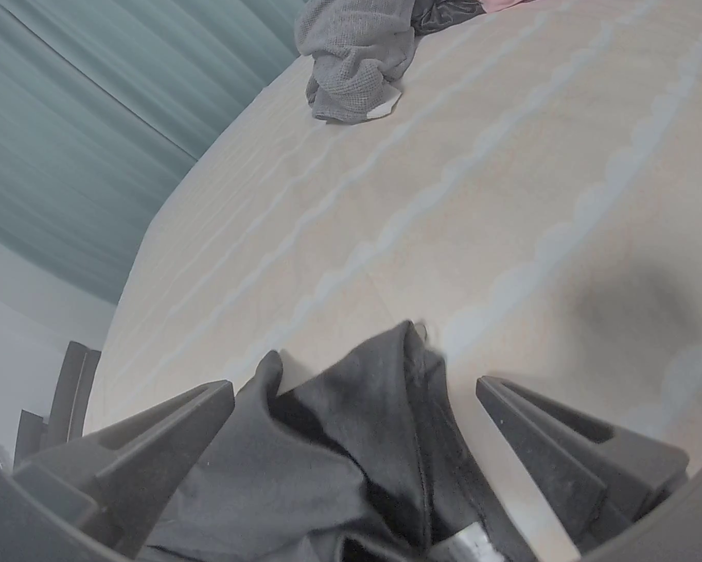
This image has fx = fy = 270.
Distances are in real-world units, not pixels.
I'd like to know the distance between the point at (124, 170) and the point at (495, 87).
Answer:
1847mm
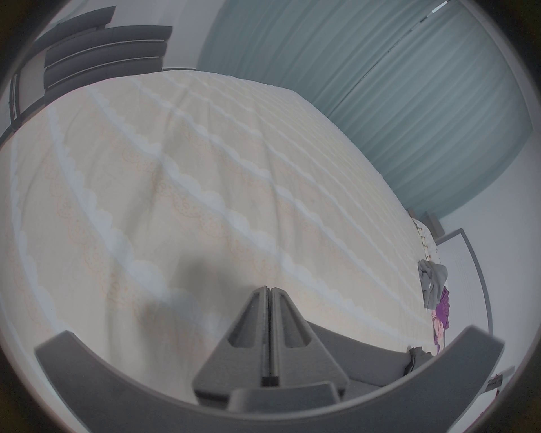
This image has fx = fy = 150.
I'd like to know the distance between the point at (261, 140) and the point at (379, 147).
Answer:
1392mm
